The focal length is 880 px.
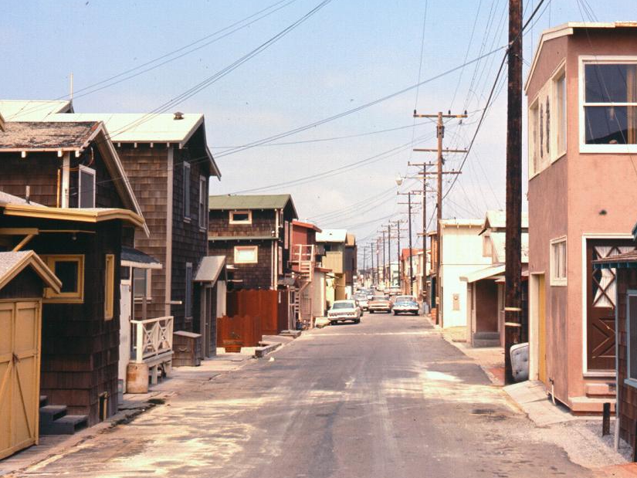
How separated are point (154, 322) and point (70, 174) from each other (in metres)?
4.41

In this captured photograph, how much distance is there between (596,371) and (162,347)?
11.7m

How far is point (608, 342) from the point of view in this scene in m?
15.9

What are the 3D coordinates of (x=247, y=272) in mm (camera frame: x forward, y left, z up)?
(48512, 3859, -1856)

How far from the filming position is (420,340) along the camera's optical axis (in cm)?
3922

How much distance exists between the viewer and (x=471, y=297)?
37712mm

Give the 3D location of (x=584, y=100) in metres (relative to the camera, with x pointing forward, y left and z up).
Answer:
(15.83, -4.86, 2.54)

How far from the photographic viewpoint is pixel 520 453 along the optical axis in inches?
485

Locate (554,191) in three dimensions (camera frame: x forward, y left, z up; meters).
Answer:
(17.26, -4.69, 0.94)

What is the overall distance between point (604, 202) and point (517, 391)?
17.4 ft

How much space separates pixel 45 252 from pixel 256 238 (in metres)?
33.2

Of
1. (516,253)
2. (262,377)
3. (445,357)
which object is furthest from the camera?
(445,357)

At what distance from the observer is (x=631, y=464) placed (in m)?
11.1

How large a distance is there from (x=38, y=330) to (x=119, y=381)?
5.04 m

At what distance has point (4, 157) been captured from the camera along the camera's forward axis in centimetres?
2120

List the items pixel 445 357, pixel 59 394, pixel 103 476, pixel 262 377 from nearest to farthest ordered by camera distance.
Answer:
pixel 103 476, pixel 59 394, pixel 262 377, pixel 445 357

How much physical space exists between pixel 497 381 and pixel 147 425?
1002 centimetres

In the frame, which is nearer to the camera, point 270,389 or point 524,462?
point 524,462

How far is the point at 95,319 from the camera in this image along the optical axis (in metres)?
15.6

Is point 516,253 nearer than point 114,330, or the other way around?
point 114,330

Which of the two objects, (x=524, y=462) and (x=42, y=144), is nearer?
(x=524, y=462)

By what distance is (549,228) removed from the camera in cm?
1787

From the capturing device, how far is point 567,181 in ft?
52.5
